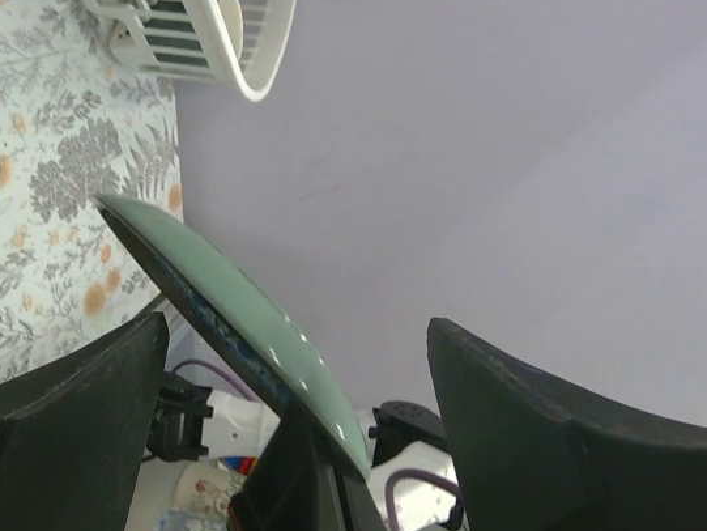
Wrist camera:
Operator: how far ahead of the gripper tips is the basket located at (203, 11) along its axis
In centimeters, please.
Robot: ~35.9 cm
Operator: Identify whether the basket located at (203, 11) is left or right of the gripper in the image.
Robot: Left
